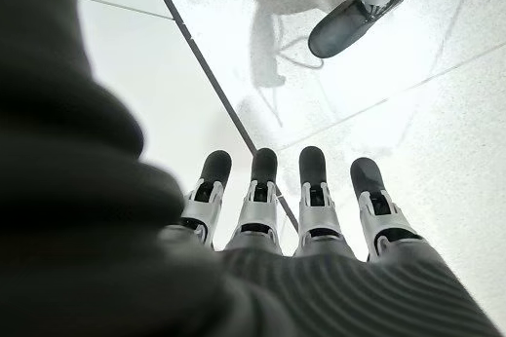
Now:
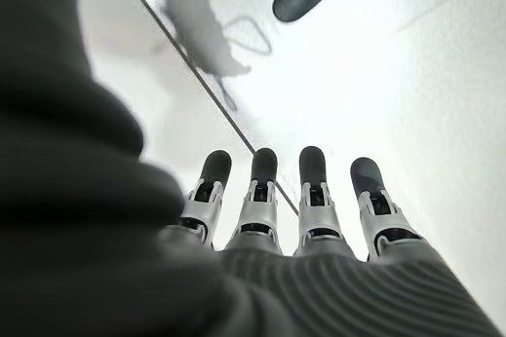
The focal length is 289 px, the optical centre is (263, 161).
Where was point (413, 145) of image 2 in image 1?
[447, 198]
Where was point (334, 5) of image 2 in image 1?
[373, 43]
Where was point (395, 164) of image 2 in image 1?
[424, 215]
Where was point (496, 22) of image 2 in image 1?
out of view
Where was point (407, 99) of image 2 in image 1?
[443, 148]
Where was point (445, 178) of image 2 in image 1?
[480, 238]
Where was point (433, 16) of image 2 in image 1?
[481, 62]
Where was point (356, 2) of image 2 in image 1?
[396, 42]
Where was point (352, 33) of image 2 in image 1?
[389, 73]
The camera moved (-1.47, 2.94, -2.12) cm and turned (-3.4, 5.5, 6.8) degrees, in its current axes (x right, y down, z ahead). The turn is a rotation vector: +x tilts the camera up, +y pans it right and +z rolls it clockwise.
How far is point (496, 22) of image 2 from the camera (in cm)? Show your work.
In image 1: out of view, so can't triangulate
Depth by eye ≈ 51.2 cm
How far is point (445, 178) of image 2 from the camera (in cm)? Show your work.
In image 1: (480, 238)
Lens distortion: small
With the camera's turn undone = (480, 238) rotated by (3.4, -5.5, -6.8) degrees = (443, 193)
Parallax in y = 193 - 178 = 15 px
Pixels from centre = 193 - 161 = 32 px
Depth = (focal length * move down - pixels from centre * move ahead) / parallax = (289 * 2.94 - 32 * (-2.12)) / 15 = (849.66 - (-67.84)) / 15 = 917.5 / 15 = 61.2 cm
